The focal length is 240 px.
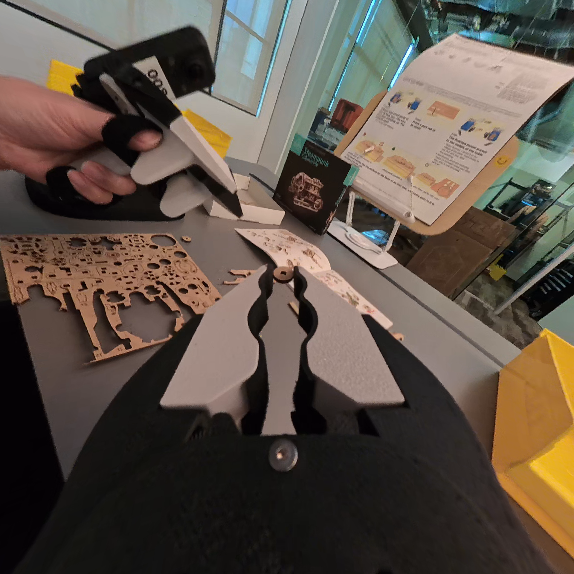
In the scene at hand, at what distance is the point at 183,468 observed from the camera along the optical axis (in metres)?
0.048

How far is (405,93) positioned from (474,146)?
8.10 inches

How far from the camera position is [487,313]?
311.2 cm

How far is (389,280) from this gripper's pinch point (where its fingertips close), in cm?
48.6

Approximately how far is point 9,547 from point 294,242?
0.450m

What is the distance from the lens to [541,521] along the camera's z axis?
226mm

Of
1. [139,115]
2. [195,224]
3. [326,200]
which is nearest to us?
[139,115]

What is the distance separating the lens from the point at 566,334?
3.221 metres

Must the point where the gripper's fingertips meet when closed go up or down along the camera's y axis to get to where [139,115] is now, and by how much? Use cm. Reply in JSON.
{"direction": "up", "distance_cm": 12.8}

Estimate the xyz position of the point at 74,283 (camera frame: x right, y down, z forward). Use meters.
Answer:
(-0.199, -0.003, 0.227)

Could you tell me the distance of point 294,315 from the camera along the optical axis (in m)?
0.328

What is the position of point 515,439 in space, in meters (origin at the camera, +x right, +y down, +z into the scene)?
(0.242, 0.161, 0.256)

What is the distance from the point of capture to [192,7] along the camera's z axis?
2.207 metres

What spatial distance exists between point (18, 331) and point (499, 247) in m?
3.015

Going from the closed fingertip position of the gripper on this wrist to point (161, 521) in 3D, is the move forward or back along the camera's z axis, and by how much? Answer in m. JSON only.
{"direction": "back", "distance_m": 0.111}

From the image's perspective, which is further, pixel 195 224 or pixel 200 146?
pixel 195 224

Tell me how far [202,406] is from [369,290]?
1.510 feet

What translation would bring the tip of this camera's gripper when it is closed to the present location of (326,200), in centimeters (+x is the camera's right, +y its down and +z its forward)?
(9.6, -19.2, 41.9)

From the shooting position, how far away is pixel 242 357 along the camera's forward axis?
0.252 feet

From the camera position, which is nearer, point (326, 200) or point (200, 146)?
point (200, 146)

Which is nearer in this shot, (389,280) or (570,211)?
(389,280)

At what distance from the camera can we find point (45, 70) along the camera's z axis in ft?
6.042

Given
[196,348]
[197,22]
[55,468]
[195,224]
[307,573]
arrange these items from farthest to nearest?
1. [197,22]
2. [195,224]
3. [55,468]
4. [196,348]
5. [307,573]

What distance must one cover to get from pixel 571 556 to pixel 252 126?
3940mm

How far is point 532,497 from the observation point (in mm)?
217

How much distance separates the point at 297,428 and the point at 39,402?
18.5 cm

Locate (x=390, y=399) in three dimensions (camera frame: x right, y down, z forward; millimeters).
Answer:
(28, 30, 64)
